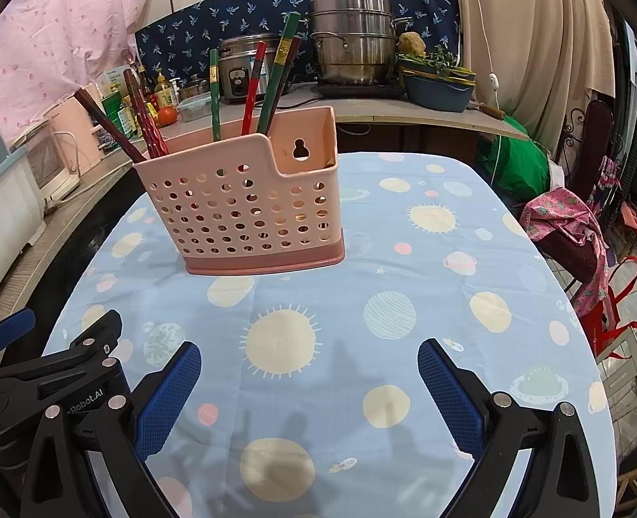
The depth at the blue planet-print tablecloth at pixel (395, 282) is 25.4 cm.
Looking through the camera, the pink perforated utensil holder at pixel (248, 212) is about 23.0 cm away.
The segment joining the pink perforated utensil holder at pixel (248, 212) and the point at (338, 265) has a length of 10.6 cm.
When the point at (379, 150) and the point at (328, 192) are compared by camera distance, the farther is the point at (379, 150).
The rice cooker at pixel (243, 68) appears at a camera distance of 71.0 cm.
Along the camera's viewing axis, the point at (462, 171) is 42.1 cm out.
